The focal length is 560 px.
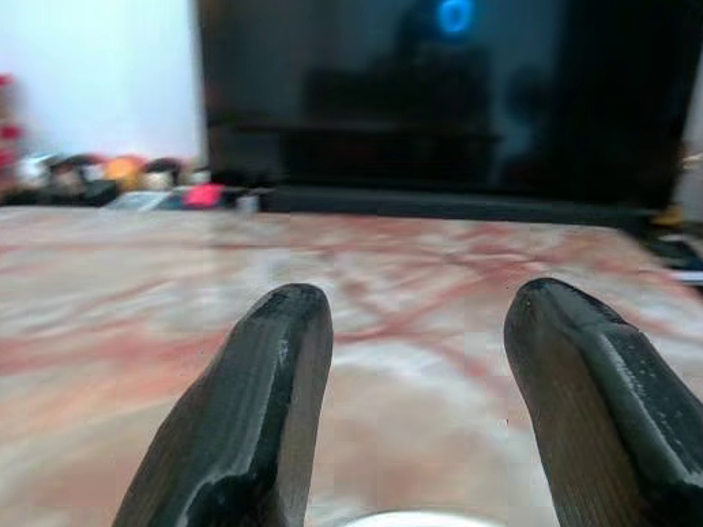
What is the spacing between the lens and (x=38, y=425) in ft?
1.113

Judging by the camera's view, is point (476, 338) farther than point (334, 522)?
Yes

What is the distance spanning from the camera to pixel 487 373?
39.0 centimetres

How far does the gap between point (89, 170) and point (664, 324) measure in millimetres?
1343

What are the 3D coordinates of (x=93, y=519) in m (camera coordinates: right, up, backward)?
(-0.123, -0.122, -0.270)

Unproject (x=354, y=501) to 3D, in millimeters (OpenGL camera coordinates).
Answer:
(2, -119, -277)

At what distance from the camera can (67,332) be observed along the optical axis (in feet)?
1.478

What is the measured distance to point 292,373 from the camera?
0.069m

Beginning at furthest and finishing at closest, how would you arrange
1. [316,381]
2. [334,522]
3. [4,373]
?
[4,373]
[334,522]
[316,381]

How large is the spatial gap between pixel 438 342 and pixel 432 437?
0.388 feet

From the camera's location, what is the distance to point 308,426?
7.9 cm

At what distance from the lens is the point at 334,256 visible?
24.62 inches

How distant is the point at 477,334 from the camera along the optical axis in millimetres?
447

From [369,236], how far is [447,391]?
1.241ft

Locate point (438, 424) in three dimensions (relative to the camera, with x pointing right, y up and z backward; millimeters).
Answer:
(53, -99, -337)

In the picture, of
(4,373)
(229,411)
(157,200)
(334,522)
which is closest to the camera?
(229,411)

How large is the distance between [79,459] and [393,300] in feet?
0.928

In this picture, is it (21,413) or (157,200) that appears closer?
(21,413)

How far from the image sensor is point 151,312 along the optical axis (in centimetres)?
48.5

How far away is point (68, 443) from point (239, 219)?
1.776 feet

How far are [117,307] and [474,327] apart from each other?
1.016ft

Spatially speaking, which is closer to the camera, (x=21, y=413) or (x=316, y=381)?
(x=316, y=381)

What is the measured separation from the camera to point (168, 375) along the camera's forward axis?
0.391 meters
